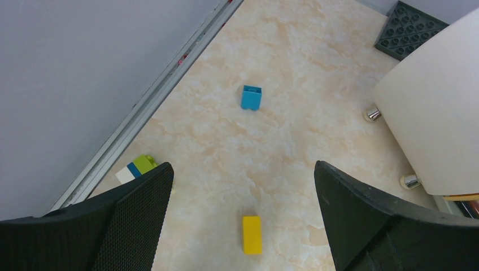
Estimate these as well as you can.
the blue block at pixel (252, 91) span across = 3.0 cm
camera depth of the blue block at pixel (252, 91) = 39.8 cm
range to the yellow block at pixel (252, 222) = 34.4 cm
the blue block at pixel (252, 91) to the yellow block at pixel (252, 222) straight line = 20.2 cm
